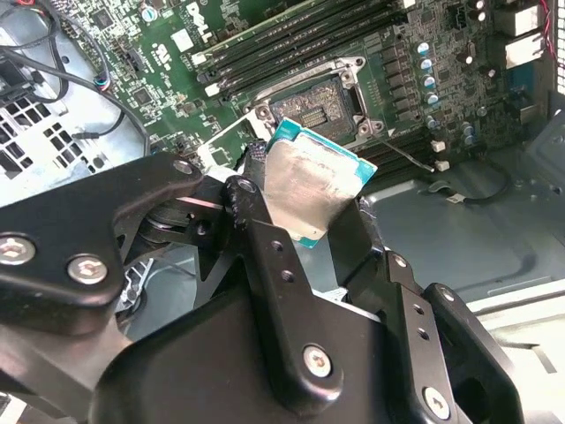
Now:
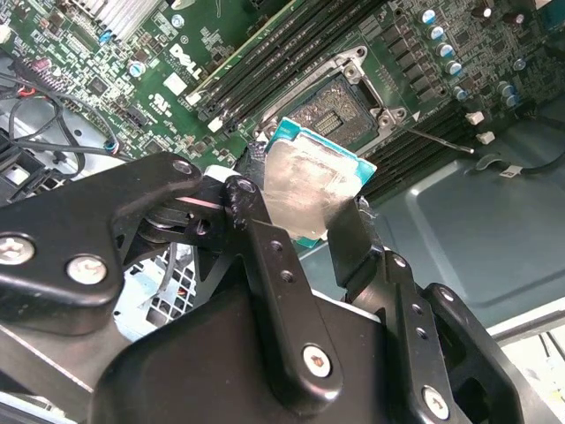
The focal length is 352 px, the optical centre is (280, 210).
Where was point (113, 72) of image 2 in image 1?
[123, 10]
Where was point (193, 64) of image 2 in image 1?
[206, 26]
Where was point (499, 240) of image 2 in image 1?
[435, 252]
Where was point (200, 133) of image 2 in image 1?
[193, 95]
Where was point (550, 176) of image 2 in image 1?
[485, 208]
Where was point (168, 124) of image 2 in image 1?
[164, 76]
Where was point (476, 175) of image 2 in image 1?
[427, 196]
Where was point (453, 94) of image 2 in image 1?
[425, 122]
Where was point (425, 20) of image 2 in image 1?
[419, 50]
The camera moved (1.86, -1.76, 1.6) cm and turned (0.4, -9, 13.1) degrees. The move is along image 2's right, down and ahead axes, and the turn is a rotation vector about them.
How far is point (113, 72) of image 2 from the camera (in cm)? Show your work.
Same point in image 1: (123, 10)
Lens distortion: small
With the camera's turn undone = (123, 10) rotated by (-0.4, 9, -13.1) degrees = (148, 58)
Parallax in x = 148 - 113 = 35 px
Pixels from centre = 148 - 280 = -132 px
Depth = (focal length * move right - pixels from centre * move ahead) / parallax = (352 * 1.86 - (-132) * 1.6) / 35 = (654.72 - (-211.2)) / 35 = 865.92 / 35 = 24.7 cm
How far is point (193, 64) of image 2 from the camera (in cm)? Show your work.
Same point in image 1: (206, 26)
Lens distortion: small
With the camera's turn undone = (206, 26) rotated by (-0.4, 9, -13.1) degrees = (224, 49)
Parallax in x = 224 - 193 = 31 px
Pixels from centre = 224 - 280 = -56 px
Depth = (focal length * move right - pixels from centre * move ahead) / parallax = (352 * 1.86 - (-56) * 1.6) / 31 = (654.72 - (-89.6)) / 31 = 744.32 / 31 = 24.0 cm
